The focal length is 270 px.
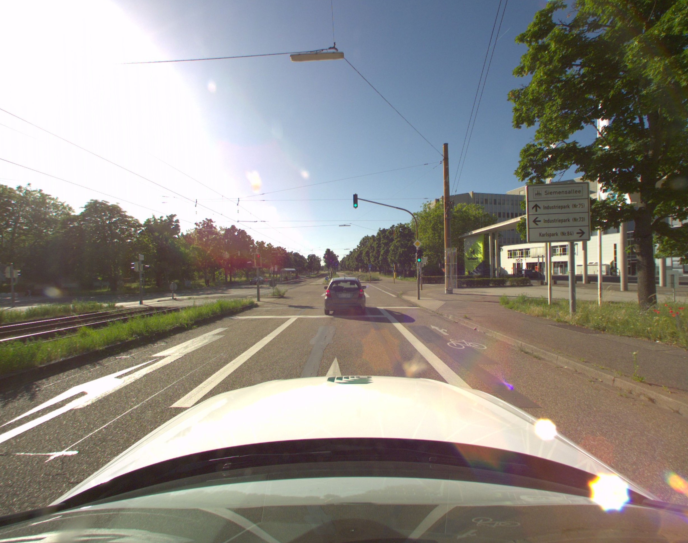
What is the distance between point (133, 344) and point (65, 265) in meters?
41.1

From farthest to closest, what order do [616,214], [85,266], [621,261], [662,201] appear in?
[621,261] → [85,266] → [616,214] → [662,201]

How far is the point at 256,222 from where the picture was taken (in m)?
20.2

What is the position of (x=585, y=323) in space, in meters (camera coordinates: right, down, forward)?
(6.68, 1.42, 7.45)

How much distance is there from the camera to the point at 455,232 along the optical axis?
53483 millimetres

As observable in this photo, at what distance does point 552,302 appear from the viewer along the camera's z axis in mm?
13469

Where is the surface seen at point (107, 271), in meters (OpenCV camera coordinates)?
(-30.18, 0.03, 34.97)

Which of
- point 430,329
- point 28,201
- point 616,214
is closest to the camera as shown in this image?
point 430,329

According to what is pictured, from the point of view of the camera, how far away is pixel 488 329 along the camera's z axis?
7.18 meters

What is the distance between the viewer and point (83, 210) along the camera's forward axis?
37.2 meters

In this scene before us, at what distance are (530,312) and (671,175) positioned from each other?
5468mm

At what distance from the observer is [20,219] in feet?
139

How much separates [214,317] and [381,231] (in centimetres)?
6960

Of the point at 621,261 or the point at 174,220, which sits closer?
the point at 174,220

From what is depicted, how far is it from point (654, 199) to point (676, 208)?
1976 millimetres

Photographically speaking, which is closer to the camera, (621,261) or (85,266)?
(85,266)

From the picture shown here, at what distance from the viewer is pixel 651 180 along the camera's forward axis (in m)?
8.84

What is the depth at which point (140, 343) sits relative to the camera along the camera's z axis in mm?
6485

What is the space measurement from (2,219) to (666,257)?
65580mm

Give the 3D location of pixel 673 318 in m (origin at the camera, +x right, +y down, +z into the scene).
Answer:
(6.42, 0.89, 5.23)

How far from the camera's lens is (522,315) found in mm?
9128

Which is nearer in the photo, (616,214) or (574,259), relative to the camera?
(616,214)

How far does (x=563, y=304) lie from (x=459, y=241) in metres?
43.7
